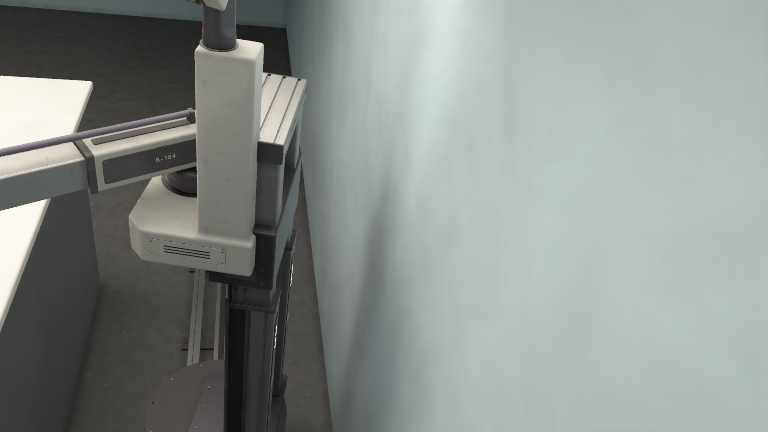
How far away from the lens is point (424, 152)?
52.65 inches

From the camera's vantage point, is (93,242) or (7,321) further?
(93,242)

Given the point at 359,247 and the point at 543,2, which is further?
the point at 359,247

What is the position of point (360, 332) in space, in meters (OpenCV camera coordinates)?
(-0.068, 0.335, 1.958)

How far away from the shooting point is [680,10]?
1.876 feet

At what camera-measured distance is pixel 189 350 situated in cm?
258.1

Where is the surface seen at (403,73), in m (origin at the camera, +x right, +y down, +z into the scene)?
(0.044, -0.318, 1.521)

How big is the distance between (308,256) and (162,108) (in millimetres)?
1542

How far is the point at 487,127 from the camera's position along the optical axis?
1005mm

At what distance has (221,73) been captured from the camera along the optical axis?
123.1 cm

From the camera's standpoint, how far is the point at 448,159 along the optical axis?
1186mm

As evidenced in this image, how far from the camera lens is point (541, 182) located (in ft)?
2.703

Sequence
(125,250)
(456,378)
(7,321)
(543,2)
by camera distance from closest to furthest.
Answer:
(543,2)
(456,378)
(7,321)
(125,250)

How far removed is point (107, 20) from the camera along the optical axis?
193.59 inches

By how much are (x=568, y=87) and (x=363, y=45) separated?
4.365ft

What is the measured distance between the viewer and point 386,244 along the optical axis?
165.1 centimetres

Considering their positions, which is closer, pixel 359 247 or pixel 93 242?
pixel 359 247

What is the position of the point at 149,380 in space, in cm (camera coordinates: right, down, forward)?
(-85.9, 60.2, 249.4)

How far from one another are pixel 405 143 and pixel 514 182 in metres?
0.610

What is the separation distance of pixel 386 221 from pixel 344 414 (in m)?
0.840

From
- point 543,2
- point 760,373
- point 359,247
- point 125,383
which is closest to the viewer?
point 760,373

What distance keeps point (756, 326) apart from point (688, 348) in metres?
0.079

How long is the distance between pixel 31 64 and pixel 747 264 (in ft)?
15.042
